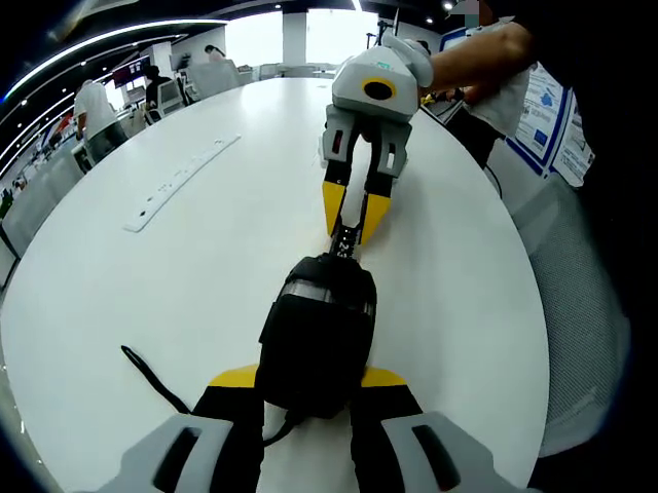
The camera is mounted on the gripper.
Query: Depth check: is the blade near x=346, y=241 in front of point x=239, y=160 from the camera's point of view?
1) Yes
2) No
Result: 1) Yes
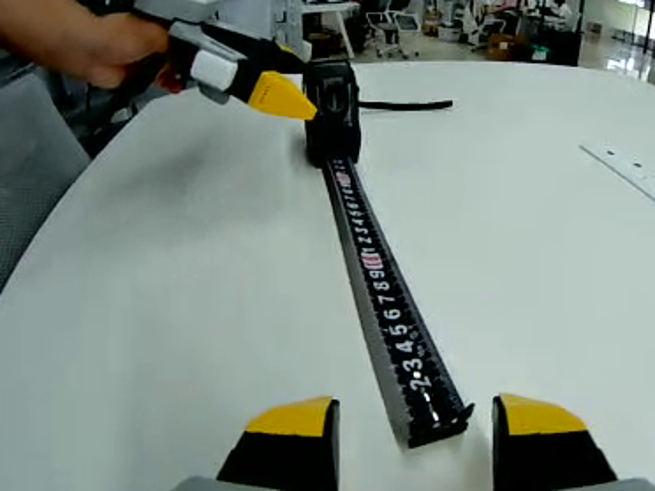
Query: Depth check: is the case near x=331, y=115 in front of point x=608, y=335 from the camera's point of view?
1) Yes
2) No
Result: 2) No
